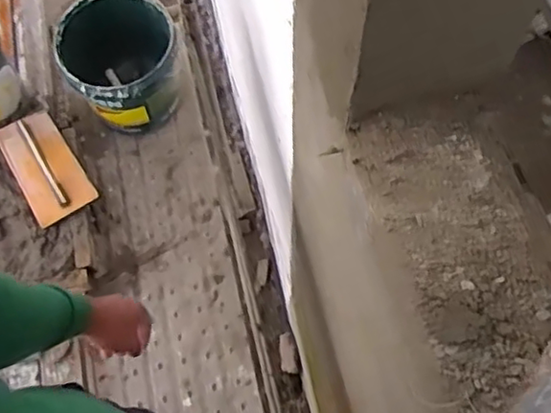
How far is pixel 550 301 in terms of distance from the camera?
789mm

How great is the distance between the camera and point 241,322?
161.7 cm

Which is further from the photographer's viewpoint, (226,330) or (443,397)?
(226,330)

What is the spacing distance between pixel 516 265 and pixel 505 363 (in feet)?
0.400

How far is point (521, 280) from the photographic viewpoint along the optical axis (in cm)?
79.5

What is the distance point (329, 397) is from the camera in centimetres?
204.7

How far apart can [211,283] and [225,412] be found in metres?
0.324

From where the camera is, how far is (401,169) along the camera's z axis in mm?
854

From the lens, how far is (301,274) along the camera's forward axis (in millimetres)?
2053

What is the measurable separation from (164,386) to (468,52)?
1102mm

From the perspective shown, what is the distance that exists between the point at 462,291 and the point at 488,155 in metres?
0.191

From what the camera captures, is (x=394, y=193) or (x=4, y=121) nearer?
(x=394, y=193)

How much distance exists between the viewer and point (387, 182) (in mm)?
851

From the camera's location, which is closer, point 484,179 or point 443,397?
point 443,397

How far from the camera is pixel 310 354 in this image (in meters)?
2.014

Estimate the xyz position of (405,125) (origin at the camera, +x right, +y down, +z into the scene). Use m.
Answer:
(0.177, -0.111, 0.875)

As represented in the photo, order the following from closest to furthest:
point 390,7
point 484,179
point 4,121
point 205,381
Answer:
point 390,7, point 484,179, point 205,381, point 4,121

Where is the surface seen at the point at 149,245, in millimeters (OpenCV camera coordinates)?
(-332, 104, 1698)

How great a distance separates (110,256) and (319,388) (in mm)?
798

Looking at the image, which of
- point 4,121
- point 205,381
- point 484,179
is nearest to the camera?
point 484,179

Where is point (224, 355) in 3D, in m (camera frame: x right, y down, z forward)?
(-0.125, 0.363, 1.586)

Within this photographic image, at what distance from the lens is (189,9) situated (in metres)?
2.003

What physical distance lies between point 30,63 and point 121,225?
24.95 inches
